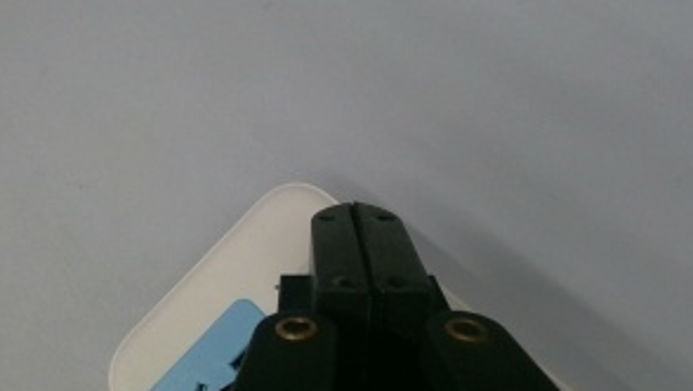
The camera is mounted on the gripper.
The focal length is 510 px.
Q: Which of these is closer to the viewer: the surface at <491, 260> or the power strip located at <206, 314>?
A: The power strip located at <206, 314>
